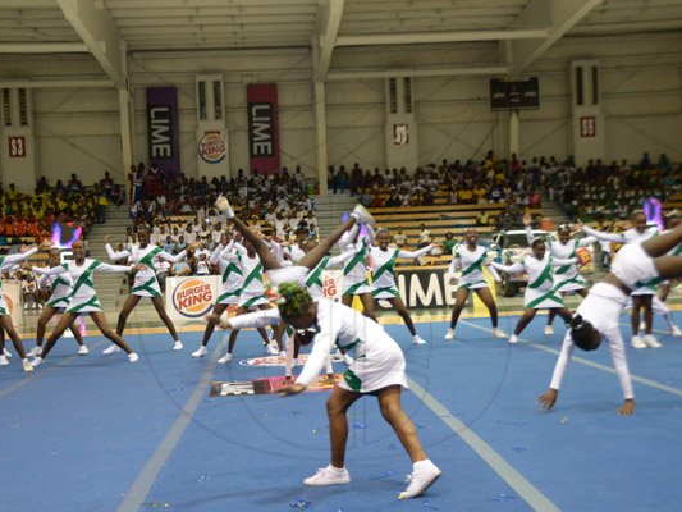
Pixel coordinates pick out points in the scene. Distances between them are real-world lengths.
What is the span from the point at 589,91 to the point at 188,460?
95.7 ft

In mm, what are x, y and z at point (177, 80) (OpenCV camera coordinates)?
(-6645, -7138, 30794)

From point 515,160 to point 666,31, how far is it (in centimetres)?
851

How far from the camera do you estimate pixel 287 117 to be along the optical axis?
31255mm

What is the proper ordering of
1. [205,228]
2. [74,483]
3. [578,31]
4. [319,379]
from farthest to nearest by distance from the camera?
[578,31], [205,228], [319,379], [74,483]

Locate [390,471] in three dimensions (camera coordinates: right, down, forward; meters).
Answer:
(0.35, 1.53, 5.43)

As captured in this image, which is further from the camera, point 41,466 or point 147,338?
point 147,338

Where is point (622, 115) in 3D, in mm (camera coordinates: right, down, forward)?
(11721, -5837, 32040)

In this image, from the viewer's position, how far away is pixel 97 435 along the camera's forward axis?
266 inches

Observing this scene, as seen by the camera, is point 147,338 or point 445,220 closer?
point 147,338

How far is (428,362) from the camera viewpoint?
1040cm

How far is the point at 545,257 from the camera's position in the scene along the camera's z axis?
1194cm

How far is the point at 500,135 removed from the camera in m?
31.7

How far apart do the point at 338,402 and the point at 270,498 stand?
75 centimetres

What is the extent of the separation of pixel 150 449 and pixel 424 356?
18.1 feet

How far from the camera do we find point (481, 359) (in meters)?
10.6

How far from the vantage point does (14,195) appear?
28.8 meters

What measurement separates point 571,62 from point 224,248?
23.9 metres

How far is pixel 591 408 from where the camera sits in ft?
23.5

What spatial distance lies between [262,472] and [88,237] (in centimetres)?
2339

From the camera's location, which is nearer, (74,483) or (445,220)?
(74,483)

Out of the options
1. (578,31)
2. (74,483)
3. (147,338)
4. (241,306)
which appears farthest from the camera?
(578,31)

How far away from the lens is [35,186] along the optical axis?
30.7m
